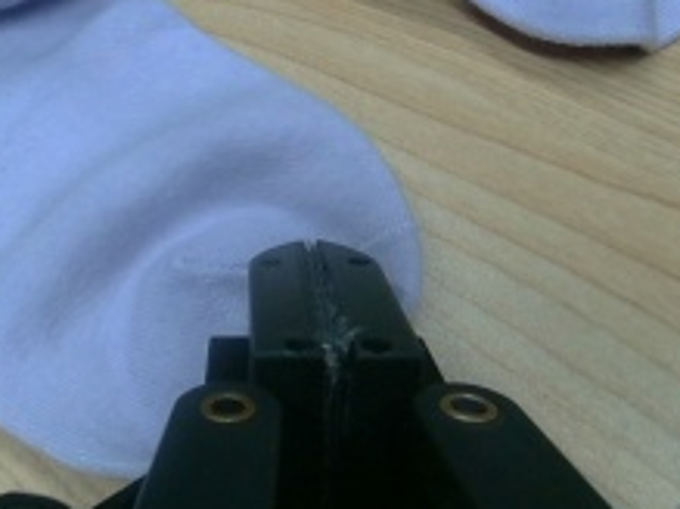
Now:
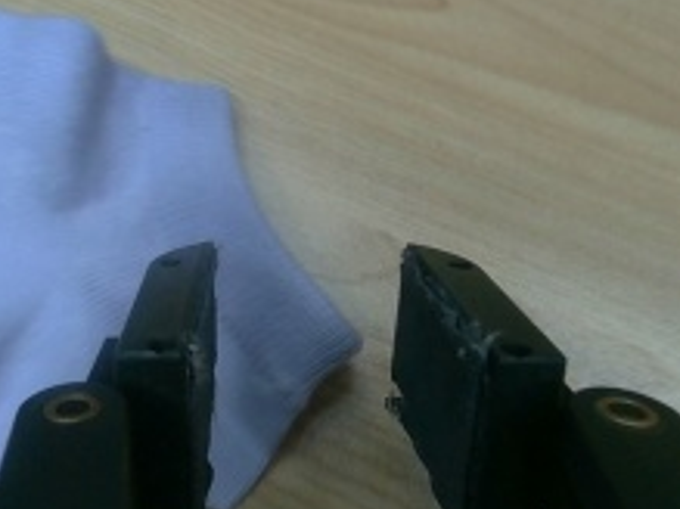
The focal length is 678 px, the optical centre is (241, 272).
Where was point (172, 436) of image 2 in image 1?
on the gripper
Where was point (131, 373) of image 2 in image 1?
on the gripper
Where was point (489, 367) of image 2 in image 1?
on the gripper
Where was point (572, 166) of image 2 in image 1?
out of view
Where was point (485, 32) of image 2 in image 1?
out of view
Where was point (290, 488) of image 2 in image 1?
out of view
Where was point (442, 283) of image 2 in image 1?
on the gripper
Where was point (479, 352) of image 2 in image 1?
on the gripper
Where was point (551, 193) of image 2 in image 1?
out of view
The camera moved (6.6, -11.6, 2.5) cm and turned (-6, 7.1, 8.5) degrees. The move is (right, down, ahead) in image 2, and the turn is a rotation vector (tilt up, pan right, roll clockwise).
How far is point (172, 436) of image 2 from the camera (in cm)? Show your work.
Match in image 1: it moves with the camera, so can't triangulate
Depth by eye ≈ 7.4 cm
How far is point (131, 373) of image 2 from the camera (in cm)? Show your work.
Match in image 1: it moves with the camera, so can't triangulate
Depth by eye ≈ 7.2 cm
